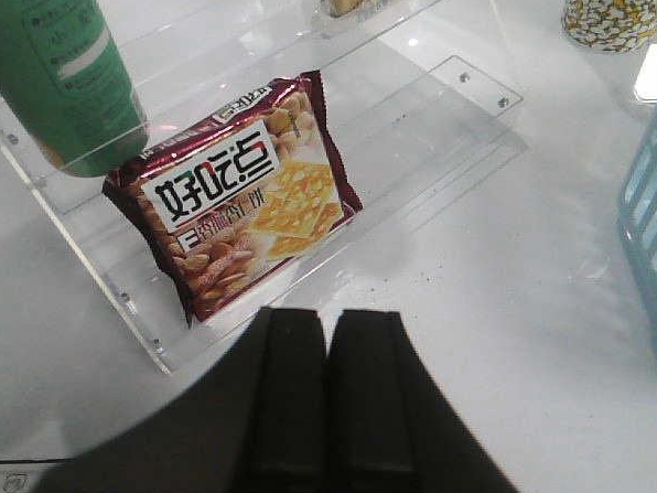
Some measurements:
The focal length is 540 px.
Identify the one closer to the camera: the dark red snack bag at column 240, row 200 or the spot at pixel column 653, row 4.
The dark red snack bag at column 240, row 200
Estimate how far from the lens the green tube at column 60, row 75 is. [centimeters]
27 cm
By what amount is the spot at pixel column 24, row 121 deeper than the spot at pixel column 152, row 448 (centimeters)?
23 cm
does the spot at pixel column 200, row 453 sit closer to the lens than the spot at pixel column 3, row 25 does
Yes
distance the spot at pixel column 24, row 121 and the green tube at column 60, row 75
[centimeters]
5 cm
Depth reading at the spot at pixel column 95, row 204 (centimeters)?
45 cm
